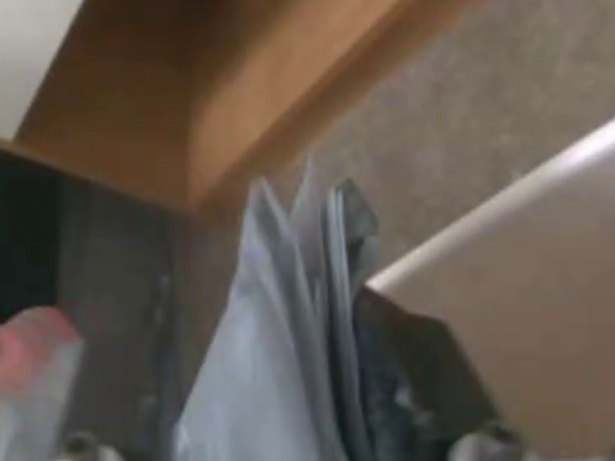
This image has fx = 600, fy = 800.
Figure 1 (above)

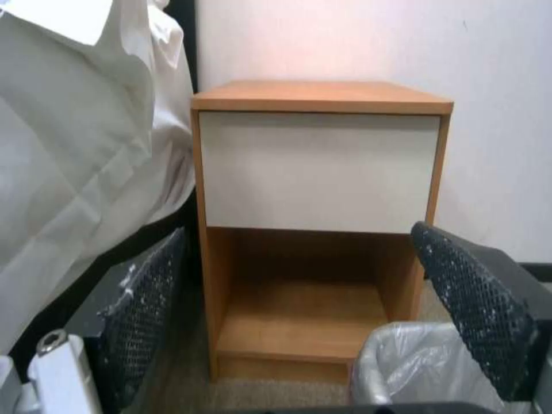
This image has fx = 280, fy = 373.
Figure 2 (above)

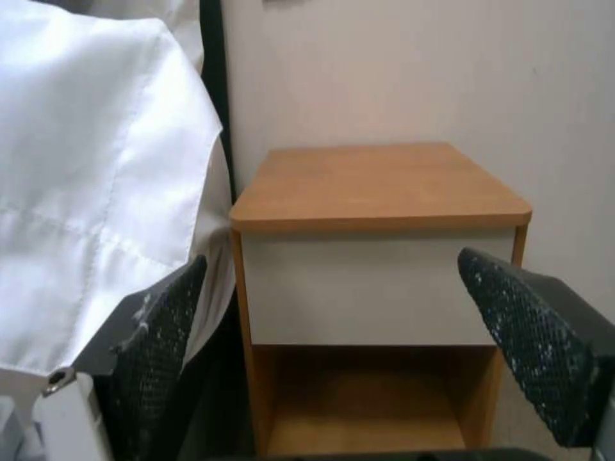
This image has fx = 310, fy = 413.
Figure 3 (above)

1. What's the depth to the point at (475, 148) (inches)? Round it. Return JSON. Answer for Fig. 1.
{"estimate_in": 20}
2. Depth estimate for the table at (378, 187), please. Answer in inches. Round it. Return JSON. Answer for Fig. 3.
{"estimate_in": 19}
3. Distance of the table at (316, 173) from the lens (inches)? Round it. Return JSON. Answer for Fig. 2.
{"estimate_in": 18}
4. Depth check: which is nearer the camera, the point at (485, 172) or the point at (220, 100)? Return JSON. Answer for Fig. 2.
{"estimate": "point at (220, 100)"}
